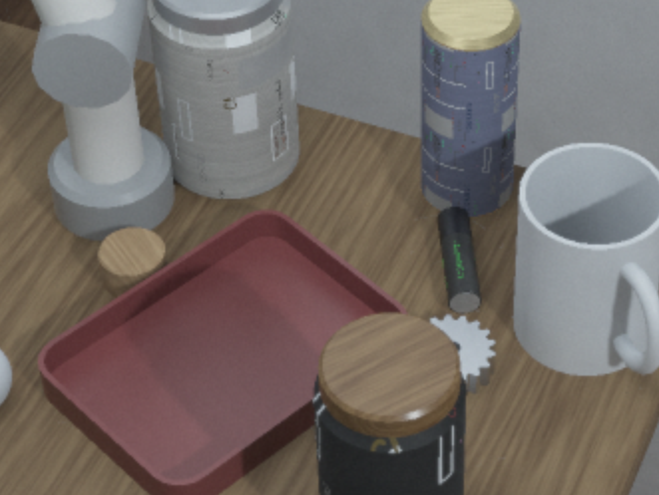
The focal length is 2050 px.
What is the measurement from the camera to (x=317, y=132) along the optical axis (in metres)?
1.217

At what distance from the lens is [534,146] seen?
5.469ft

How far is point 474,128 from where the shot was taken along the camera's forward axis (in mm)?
1108

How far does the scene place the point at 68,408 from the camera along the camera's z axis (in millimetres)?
1063

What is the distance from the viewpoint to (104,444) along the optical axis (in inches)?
41.33

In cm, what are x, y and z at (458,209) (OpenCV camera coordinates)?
(7.2, -2.1, 114.4)

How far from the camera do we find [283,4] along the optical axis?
110.9 cm

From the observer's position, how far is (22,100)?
1.244 meters

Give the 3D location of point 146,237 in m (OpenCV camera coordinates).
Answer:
(-0.100, -0.006, 1.130)

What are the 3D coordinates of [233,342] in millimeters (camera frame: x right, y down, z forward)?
(-51, 51, 1101)

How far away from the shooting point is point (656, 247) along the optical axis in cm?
103.0

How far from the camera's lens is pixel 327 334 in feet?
3.619
